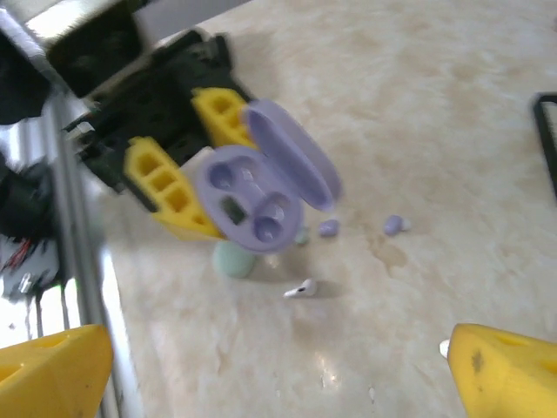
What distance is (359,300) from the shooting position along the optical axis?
0.329 meters

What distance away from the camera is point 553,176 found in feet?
1.137

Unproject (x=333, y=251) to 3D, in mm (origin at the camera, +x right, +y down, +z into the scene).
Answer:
(57, 40, 357)

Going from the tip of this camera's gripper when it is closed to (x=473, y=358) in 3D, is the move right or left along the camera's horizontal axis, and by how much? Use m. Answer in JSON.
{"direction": "right", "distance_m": 0.047}

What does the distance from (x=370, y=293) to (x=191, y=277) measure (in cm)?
18.6

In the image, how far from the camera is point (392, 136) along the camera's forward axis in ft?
1.358

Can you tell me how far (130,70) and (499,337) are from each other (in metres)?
0.198

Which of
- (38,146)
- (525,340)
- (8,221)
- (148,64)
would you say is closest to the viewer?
(525,340)

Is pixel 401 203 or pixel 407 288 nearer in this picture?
pixel 407 288

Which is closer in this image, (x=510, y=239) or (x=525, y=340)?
(x=525, y=340)

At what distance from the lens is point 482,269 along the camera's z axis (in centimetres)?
32.3

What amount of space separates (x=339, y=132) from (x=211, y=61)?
0.266 metres

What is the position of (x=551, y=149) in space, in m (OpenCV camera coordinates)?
(0.287, -0.067, 0.356)

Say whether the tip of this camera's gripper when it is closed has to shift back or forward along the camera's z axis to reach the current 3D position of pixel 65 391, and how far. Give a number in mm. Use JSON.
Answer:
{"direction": "back", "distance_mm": 19}

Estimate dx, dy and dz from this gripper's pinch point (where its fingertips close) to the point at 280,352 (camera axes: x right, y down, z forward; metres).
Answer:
(0.001, 0.095, 0.225)

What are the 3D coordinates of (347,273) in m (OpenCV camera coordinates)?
(0.069, 0.060, 0.344)

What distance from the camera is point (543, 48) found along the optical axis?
1.443 ft

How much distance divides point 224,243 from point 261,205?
0.651ft

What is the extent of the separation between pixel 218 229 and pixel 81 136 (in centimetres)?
8.7

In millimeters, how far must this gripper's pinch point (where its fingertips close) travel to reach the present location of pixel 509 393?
53

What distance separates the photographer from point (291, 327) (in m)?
0.327

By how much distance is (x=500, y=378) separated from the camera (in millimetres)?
74

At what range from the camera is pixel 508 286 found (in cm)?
31.3

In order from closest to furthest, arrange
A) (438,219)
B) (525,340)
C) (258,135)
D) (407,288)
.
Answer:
(525,340) → (258,135) → (407,288) → (438,219)

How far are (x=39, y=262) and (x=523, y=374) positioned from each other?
1.529ft

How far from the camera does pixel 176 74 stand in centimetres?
18.3

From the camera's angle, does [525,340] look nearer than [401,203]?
Yes
